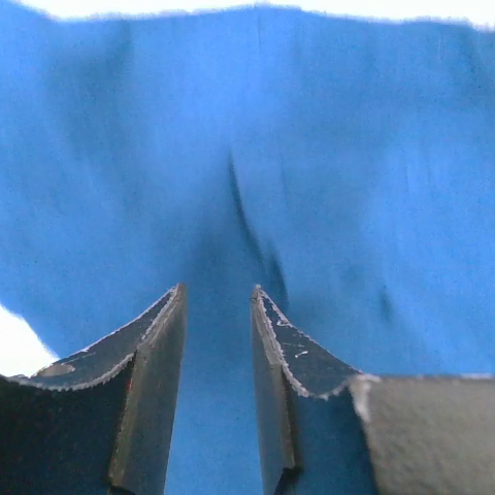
Is the blue cloth at pixel (362, 169) positioned less than 7.1 inches from the arm's fingertips? Format: JSON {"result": true}
